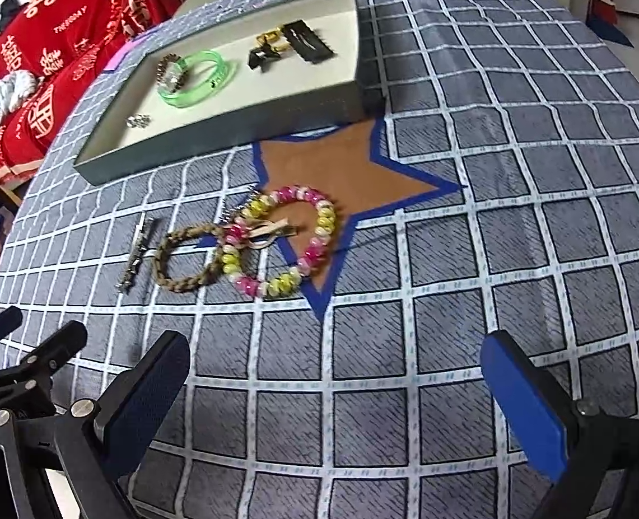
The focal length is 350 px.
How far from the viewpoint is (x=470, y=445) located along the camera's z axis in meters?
0.124

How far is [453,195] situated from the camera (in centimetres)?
17.7

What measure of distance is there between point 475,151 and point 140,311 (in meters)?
0.237

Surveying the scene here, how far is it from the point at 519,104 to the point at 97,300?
1.126ft

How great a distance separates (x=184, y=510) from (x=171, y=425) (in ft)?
0.168

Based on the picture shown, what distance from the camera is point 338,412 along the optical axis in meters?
0.148

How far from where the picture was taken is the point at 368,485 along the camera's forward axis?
5.05 inches

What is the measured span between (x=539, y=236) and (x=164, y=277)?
0.740ft

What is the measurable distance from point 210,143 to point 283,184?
7.9 cm

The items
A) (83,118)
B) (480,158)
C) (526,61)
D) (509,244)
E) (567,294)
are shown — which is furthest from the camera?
(83,118)

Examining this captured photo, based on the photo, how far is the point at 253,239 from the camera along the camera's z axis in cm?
20.5

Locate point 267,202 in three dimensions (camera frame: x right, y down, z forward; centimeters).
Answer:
(-3.2, -3.5, 20.7)

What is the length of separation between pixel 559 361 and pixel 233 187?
0.223 metres

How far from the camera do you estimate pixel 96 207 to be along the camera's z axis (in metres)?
0.281

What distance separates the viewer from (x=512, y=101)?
0.639ft

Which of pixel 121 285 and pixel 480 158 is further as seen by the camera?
pixel 121 285

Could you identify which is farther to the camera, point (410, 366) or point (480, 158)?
point (480, 158)

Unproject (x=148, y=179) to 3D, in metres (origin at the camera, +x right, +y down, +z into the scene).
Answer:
(-0.147, -0.066, 0.265)

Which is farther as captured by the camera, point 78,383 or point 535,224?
point 78,383

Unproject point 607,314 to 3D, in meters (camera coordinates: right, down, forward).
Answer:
(0.140, 0.030, 0.124)

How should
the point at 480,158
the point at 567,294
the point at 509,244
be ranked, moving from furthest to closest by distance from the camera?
the point at 480,158 > the point at 509,244 > the point at 567,294

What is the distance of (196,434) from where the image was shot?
16.1 centimetres

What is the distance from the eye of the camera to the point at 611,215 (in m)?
0.141
